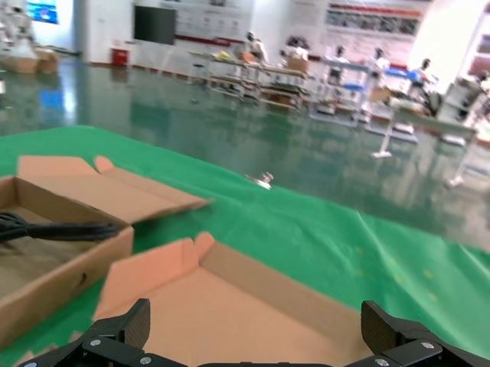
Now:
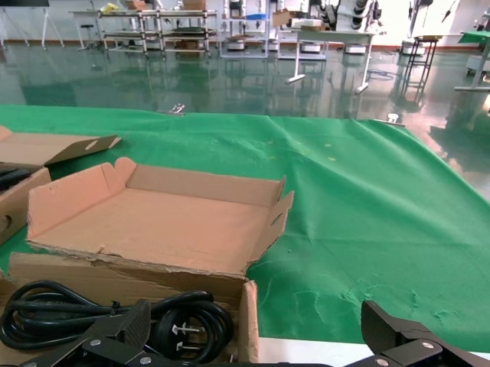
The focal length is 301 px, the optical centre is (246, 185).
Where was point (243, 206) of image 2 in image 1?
[321, 337]
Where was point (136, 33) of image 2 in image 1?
[238, 79]
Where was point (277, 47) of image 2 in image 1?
[367, 119]
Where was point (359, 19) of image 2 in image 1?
[465, 112]
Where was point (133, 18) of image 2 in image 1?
[239, 67]
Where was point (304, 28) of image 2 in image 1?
[402, 110]
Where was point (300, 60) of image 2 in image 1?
[390, 138]
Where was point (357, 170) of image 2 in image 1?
[466, 326]
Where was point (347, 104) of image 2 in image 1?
[431, 192]
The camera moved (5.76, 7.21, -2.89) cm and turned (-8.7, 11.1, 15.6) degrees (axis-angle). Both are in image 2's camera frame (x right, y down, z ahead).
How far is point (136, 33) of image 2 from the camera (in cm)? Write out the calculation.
Match in image 1: (238, 79)
Lens distortion: small
Corrected for the turn = (238, 79) rotated by (8.7, -11.1, -15.6) degrees = (138, 35)
Parallax in x = 138 - 136 = 2 px, too small to triangulate
Depth ≈ 450.4 cm
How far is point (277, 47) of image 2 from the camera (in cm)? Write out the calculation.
Match in image 1: (367, 119)
Lens distortion: small
Corrected for the turn = (367, 119) rotated by (8.7, -11.1, -15.6) degrees = (281, 51)
Parallax in x = 281 - 277 = 4 px, too small to triangulate
Depth ≈ 419.4 cm
